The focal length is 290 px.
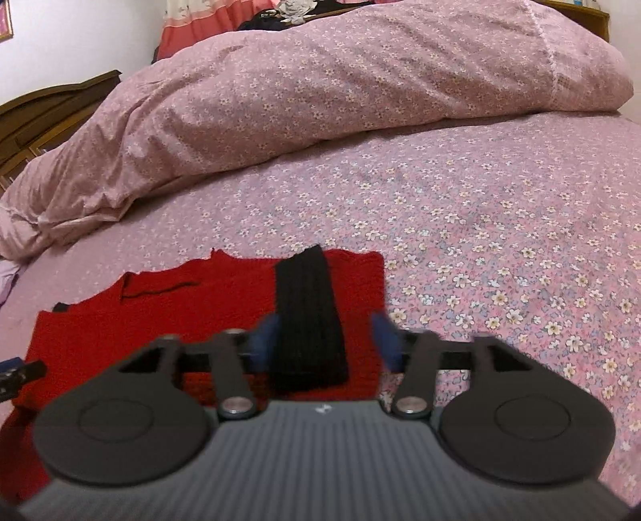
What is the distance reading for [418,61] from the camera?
35.1 cm

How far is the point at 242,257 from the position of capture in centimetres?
28.9

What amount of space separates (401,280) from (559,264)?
12.6 centimetres

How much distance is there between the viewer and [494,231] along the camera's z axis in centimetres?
21.8

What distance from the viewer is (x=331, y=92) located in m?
0.371

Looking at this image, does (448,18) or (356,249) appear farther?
(448,18)

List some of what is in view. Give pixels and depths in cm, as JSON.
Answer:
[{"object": "sweater", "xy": [160, 304], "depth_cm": 24.9}, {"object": "black ribbed cuff", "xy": [308, 313], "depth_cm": 15.5}]

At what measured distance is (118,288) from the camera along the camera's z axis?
29.4 centimetres

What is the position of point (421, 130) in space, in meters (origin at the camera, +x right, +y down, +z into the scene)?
(0.137, -0.164, 0.385)

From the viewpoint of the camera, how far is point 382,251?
0.791 feet

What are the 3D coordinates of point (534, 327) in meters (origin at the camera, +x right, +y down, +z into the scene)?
(0.131, 0.051, 0.147)

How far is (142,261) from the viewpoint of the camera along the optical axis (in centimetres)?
34.6

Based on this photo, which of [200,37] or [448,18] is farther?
[200,37]

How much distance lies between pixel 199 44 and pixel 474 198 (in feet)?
3.086

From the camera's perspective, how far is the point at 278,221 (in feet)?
1.046

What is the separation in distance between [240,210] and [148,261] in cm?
14.1

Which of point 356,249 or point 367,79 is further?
point 367,79

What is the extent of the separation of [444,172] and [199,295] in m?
0.272
